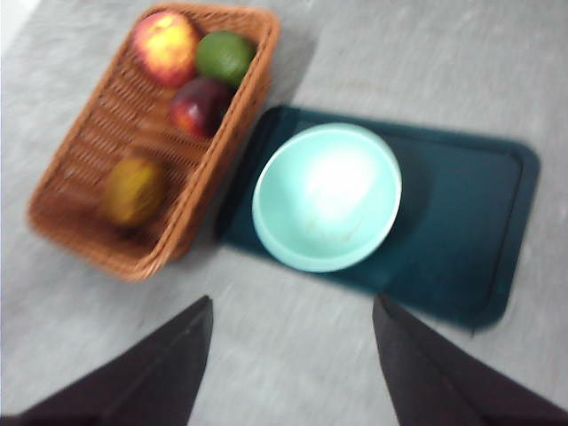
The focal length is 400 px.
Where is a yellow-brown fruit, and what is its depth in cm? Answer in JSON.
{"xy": [134, 188], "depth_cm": 39.3}
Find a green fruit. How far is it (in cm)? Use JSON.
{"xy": [224, 55], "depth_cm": 41.0}
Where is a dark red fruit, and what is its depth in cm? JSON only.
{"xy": [201, 106], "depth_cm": 39.5}
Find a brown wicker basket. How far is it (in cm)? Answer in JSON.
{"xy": [81, 169], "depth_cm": 45.0}
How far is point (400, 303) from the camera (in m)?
0.329
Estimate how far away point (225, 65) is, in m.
0.410
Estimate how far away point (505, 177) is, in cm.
33.8
